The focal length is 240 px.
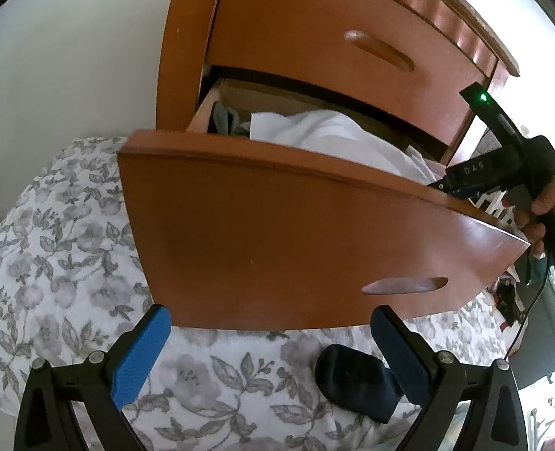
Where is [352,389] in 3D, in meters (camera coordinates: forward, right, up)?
(0.255, 0.104, -0.220)

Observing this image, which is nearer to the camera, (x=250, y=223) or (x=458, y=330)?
(x=250, y=223)

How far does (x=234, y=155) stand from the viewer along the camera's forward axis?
7.8 centimetres

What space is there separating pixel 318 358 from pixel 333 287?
0.201 m

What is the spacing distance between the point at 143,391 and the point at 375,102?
45.9 centimetres

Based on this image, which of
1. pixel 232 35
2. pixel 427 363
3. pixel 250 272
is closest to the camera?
pixel 427 363

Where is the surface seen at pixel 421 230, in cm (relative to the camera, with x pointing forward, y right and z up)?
(11.7, 8.1, -0.2)

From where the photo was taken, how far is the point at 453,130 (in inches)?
11.22

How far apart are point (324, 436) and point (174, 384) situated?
0.666 feet

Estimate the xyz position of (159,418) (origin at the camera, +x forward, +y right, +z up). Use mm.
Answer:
(182, -136, -222)

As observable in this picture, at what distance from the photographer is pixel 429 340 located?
0.356 metres

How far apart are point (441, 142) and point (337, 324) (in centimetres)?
35.9

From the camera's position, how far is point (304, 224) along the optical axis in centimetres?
10.3

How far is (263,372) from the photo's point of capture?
10.45 inches

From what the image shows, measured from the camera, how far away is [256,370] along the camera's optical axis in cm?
26.5

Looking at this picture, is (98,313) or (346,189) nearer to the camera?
(346,189)

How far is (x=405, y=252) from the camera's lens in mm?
129

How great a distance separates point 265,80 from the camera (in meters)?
0.329

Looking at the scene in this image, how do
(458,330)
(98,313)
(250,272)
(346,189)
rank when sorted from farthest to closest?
(458,330)
(98,313)
(250,272)
(346,189)

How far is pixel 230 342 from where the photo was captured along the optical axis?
0.928ft

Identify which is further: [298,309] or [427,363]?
[298,309]

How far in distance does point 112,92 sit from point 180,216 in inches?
27.47

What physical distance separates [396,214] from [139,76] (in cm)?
69.7
